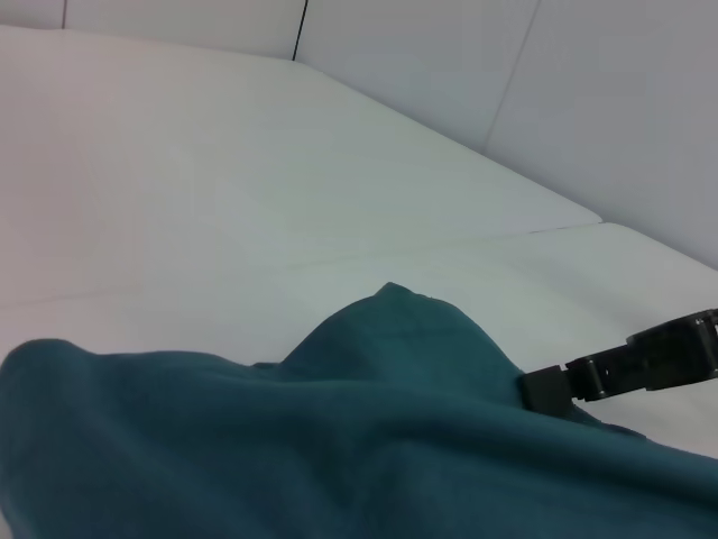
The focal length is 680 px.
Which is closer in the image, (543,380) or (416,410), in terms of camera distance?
(416,410)

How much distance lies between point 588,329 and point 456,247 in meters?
0.131

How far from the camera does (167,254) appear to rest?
0.426 m

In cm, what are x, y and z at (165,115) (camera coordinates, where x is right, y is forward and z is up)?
(-18.5, 68.3, 15.8)

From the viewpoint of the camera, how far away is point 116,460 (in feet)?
0.744

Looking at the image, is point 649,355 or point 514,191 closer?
point 649,355

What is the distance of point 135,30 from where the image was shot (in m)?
0.931

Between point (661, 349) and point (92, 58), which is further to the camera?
point (92, 58)

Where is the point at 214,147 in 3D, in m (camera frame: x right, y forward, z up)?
(-0.127, 0.637, 0.117)

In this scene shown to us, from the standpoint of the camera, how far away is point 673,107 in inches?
30.16

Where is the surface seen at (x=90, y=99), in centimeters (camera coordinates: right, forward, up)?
(-24.8, 65.5, 16.6)

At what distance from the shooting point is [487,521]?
0.254 meters

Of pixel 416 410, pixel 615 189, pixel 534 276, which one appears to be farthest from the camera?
pixel 615 189

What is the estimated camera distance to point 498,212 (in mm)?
715

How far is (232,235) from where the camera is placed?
47.7 centimetres

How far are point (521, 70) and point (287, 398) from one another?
29.21 inches

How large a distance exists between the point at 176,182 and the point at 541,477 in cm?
36.9

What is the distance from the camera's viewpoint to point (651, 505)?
27.7cm

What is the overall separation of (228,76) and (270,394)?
2.398 feet

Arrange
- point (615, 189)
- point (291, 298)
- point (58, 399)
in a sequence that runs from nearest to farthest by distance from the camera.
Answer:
point (58, 399)
point (291, 298)
point (615, 189)

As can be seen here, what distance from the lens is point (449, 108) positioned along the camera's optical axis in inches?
38.19

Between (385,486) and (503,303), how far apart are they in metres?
0.276

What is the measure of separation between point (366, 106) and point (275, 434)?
81.0 cm
